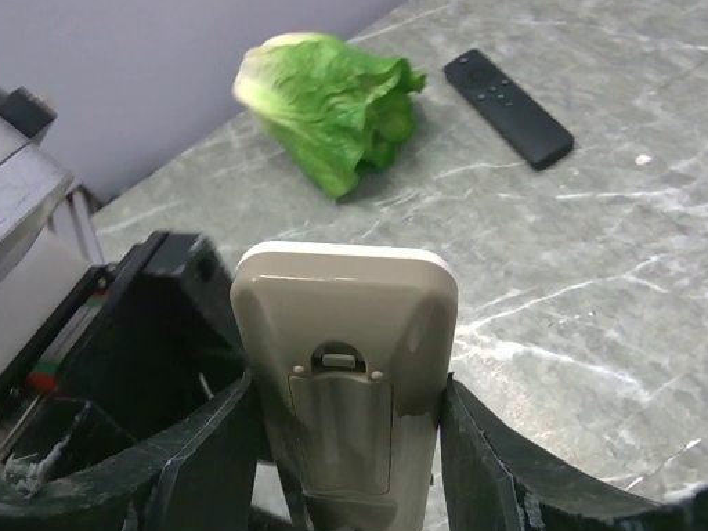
(1) With respect to the remote located at (538, 137), what is the relative position of the small grey battery cover located at (347, 327) along the camera's left/right, up/down and forward/back axes?
Solution: 5.5 inches to the left / 5.9 inches down / 12.4 inches back.
(2) Is the remote thinner than 0.7 inches across? Return a boolean.
Solution: False
